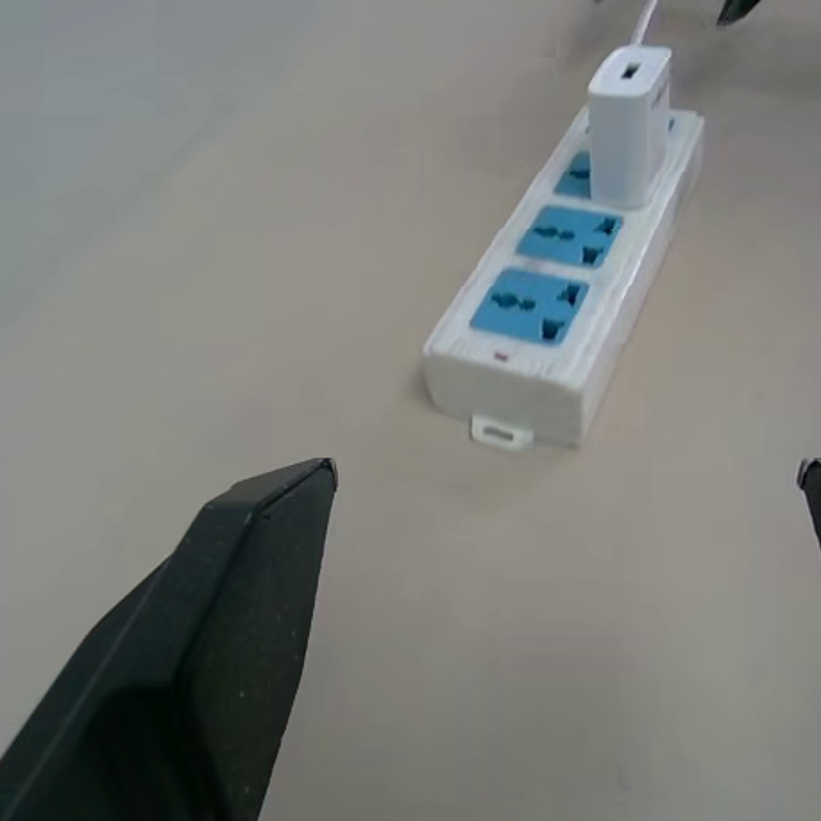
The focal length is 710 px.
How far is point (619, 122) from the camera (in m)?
0.243
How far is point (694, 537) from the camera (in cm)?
21.7
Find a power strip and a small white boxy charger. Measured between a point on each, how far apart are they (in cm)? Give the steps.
Power strip: pixel (521, 356), depth ≈ 22.3 cm
Small white boxy charger: pixel (628, 93), depth ≈ 23.5 cm
Offset in the image plane ≈ 9.7 cm
Depth offset = 23.5 − 22.3 = 1.2 cm
Distance = √(offset in the image plane² + depth offset²) = √(9.7² + 1.2²) = 9.8 cm
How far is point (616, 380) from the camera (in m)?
0.261
